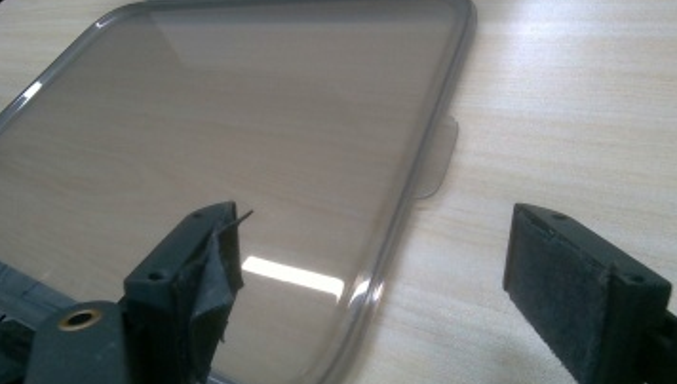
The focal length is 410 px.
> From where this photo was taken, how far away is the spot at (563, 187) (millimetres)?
158 millimetres
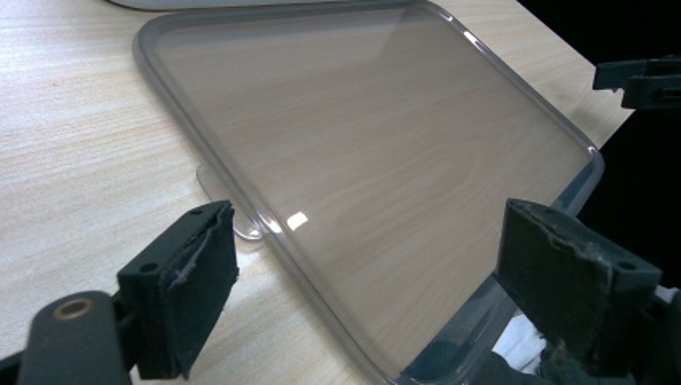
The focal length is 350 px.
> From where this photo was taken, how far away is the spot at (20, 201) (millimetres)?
120 millimetres
